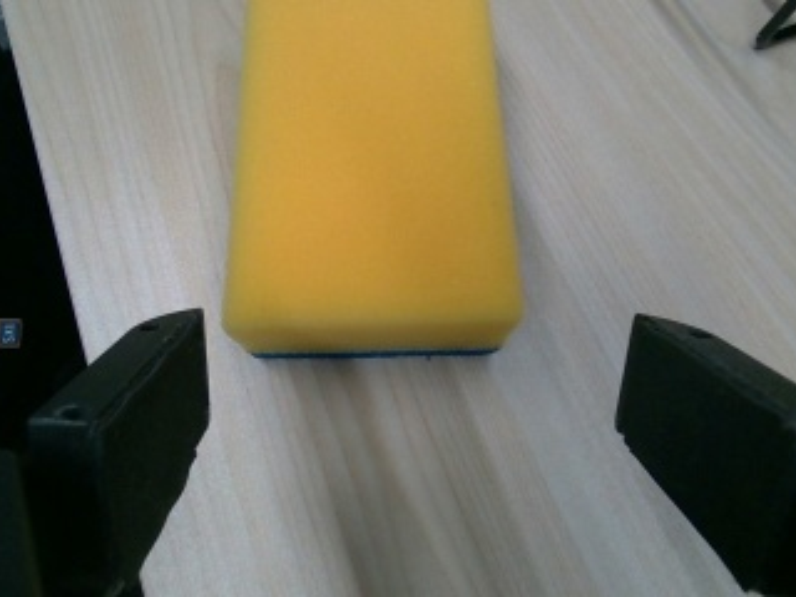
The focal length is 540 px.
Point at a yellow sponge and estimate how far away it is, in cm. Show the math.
Pixel: (374, 252)
Edges: (237, 177), (506, 177)
Size in pixels = 506 - 237 = 269 px
Real size ≈ 6.8 cm
Distance from the camera = focal length × real size / size in pixels = 540 × 6.8 / 269 = 13.7 cm
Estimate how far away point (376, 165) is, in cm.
13.7
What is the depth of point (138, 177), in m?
0.175
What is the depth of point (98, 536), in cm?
6.3
